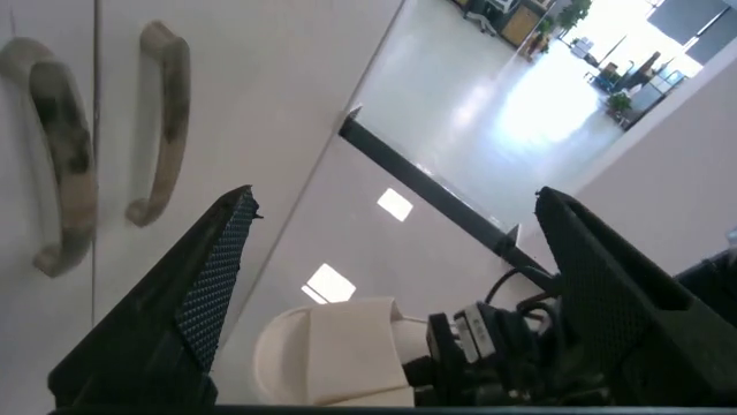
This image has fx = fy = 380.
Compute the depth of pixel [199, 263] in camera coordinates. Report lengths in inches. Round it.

The depth is 3 inches.

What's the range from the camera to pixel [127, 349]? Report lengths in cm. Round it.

It's about 7 centimeters away.

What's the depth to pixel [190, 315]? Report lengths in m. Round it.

Somewhere near 0.08 meters.

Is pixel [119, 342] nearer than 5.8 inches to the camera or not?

Yes.

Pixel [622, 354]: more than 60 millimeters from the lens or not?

Yes.

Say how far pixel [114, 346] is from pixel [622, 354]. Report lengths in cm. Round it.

roughly 10 centimeters

